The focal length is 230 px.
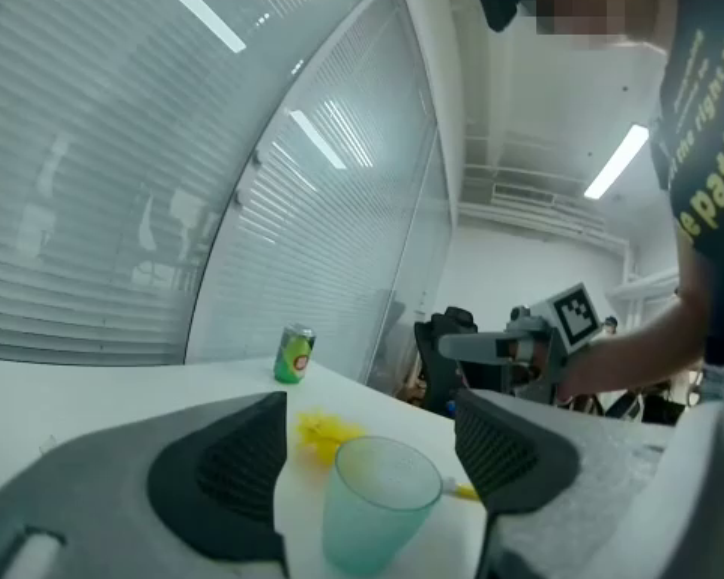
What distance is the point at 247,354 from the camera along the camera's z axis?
1.817 feet

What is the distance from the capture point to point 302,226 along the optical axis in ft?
2.019

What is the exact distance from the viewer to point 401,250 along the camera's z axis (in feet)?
4.667

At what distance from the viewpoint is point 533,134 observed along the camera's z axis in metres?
1.972

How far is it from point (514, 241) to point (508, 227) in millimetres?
245

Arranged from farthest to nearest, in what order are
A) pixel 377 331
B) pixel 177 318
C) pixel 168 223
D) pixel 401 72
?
pixel 377 331, pixel 401 72, pixel 177 318, pixel 168 223

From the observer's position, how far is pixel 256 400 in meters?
0.071

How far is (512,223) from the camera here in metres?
2.924

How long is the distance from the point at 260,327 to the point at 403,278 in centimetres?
118.6

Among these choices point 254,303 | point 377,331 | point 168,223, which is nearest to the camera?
point 168,223

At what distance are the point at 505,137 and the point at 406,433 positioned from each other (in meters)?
3.357

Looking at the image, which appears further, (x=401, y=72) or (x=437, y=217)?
(x=437, y=217)

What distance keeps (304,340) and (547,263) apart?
3.806m

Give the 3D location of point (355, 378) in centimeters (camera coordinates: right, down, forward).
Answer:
(-4.3, 52.2, 128.8)

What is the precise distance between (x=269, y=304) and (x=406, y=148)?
1049 millimetres

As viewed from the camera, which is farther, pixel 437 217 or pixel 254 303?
pixel 437 217

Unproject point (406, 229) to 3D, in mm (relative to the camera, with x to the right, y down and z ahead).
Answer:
(281, -385, 1397)

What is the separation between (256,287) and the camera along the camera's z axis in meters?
0.532

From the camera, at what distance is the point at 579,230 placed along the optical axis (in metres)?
2.406

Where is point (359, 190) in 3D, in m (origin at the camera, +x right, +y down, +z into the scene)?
(-0.011, -0.377, 0.817)

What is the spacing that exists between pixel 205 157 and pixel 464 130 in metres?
3.136

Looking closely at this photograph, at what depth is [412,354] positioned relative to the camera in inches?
107.78

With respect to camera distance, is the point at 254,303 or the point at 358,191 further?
the point at 358,191
